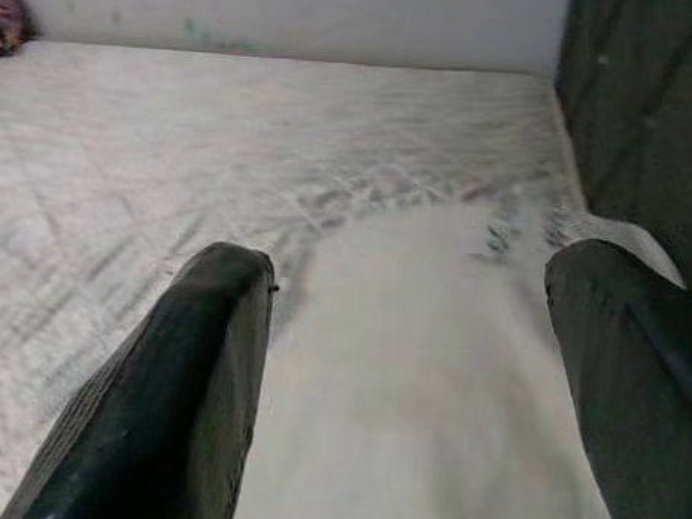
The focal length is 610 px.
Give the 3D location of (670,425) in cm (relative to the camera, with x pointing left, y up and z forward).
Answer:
(-3.6, -1.8, 6.6)

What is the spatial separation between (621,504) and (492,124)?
1005 mm

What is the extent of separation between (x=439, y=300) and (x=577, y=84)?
0.70 meters

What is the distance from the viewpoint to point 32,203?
824mm

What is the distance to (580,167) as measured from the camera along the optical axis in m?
0.86

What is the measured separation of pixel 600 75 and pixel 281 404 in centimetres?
68.0

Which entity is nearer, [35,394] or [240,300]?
[240,300]

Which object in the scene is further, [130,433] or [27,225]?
[27,225]

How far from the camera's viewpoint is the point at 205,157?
0.93 m

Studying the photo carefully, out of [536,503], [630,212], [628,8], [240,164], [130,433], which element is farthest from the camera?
[240,164]

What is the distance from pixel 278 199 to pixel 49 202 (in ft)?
1.00

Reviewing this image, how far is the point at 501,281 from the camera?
1.319 ft

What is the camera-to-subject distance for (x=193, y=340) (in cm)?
7.1

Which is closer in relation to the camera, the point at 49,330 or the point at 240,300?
the point at 240,300

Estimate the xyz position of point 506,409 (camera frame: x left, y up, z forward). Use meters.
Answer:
(-0.081, -0.076, 0.309)

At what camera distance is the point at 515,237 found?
454mm

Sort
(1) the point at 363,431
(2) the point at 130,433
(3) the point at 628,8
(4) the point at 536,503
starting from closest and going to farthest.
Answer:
(2) the point at 130,433
(4) the point at 536,503
(1) the point at 363,431
(3) the point at 628,8

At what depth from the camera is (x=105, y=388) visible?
0.07 meters

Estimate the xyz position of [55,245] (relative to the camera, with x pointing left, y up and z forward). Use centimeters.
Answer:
(34.8, 1.8, 73.8)

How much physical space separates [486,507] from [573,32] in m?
0.99

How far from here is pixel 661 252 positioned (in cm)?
49.1

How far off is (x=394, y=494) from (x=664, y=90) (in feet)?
1.55

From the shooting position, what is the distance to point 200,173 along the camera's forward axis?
0.89 m
